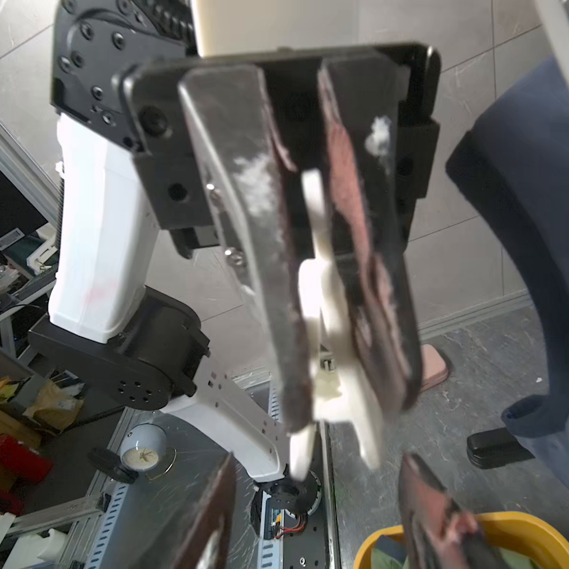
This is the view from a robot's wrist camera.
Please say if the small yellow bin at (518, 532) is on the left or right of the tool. right
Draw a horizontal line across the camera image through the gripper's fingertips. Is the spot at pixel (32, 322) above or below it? above
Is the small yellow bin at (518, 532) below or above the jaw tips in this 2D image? below
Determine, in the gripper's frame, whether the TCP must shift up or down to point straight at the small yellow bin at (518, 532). down
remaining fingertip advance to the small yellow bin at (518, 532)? 14.8 cm
